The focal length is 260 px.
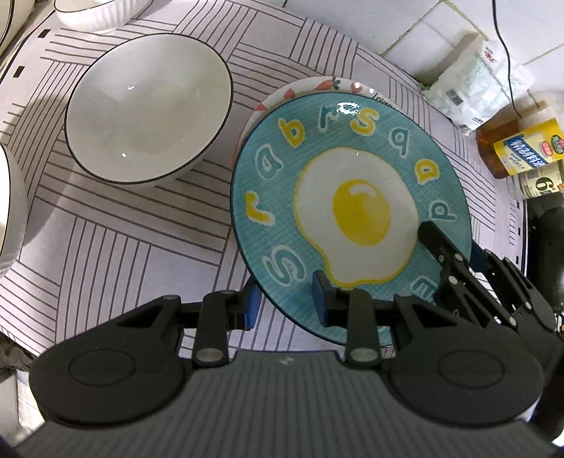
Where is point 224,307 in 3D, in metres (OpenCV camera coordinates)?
(-0.020, 0.031, 0.088)

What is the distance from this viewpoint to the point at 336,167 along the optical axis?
0.202m

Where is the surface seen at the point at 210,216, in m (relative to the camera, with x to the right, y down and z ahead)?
(-0.054, -0.002, 0.199)

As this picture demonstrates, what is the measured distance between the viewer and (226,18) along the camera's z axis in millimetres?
226

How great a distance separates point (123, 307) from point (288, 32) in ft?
1.027

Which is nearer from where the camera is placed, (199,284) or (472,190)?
(199,284)

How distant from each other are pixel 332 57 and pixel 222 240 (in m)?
0.231

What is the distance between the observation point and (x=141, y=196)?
184 millimetres

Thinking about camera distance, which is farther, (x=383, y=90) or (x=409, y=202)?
(x=383, y=90)

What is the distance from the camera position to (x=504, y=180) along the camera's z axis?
0.356 m

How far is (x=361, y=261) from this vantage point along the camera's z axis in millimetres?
186

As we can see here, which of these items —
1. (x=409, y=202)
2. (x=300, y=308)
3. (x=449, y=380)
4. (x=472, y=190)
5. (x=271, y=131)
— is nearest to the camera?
(x=449, y=380)

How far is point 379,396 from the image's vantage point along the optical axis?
46 mm

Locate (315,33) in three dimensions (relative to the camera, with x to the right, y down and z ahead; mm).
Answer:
(38, -216, 256)

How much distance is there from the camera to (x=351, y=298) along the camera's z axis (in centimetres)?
9.3

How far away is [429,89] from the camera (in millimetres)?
291

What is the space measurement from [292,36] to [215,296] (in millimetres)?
278

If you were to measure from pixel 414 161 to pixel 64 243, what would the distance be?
0.299m

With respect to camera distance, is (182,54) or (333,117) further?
(333,117)

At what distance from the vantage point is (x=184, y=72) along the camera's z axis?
0.551ft

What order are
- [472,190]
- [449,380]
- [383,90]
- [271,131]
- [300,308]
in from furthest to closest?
[472,190] > [383,90] > [271,131] > [300,308] > [449,380]

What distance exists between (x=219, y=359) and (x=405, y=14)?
1.166ft

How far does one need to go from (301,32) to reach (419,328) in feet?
1.003
